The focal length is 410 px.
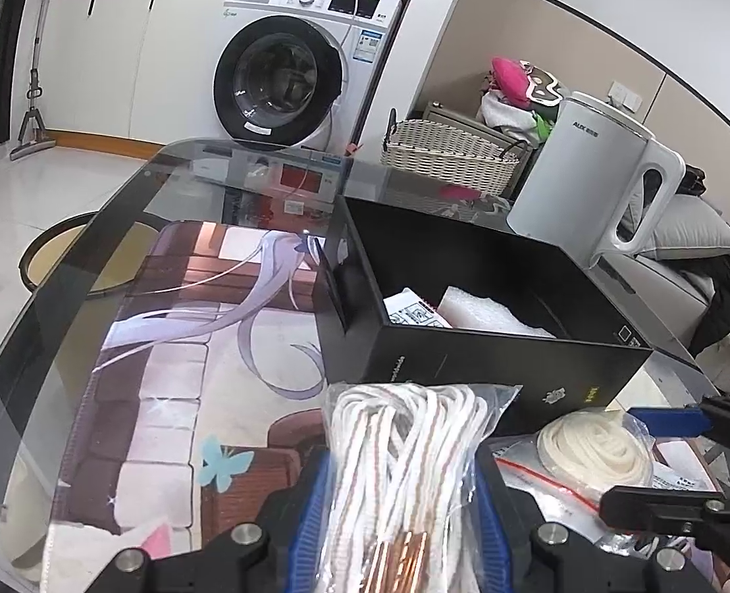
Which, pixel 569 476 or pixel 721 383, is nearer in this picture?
pixel 569 476

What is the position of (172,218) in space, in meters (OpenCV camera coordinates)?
(-0.171, -0.073, 0.327)

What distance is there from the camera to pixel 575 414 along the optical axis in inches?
7.81

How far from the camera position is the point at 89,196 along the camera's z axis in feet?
4.060

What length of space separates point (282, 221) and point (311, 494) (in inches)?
11.95

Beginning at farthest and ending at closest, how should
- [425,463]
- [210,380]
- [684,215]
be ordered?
[684,215], [210,380], [425,463]

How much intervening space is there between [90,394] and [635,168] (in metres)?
0.586

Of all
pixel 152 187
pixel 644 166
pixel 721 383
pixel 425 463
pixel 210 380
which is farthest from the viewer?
pixel 721 383

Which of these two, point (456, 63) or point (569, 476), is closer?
point (569, 476)

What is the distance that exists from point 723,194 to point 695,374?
2036 mm

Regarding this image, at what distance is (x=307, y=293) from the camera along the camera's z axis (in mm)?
273

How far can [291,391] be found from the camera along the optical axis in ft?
0.657

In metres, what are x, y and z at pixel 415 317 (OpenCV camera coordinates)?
(0.029, 0.012, 0.236)

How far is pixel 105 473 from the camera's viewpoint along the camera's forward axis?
13.3 cm

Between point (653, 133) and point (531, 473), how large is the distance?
2118mm

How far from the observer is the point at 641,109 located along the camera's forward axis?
58.34 inches

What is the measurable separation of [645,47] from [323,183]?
1936 millimetres

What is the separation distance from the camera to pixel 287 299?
0.861 ft

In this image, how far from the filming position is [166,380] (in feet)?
0.600

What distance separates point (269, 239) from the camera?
12.60 inches

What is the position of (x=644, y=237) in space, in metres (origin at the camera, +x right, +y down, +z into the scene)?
(0.363, -0.091, 0.439)

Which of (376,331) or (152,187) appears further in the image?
(152,187)

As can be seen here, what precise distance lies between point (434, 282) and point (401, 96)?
1.193 m
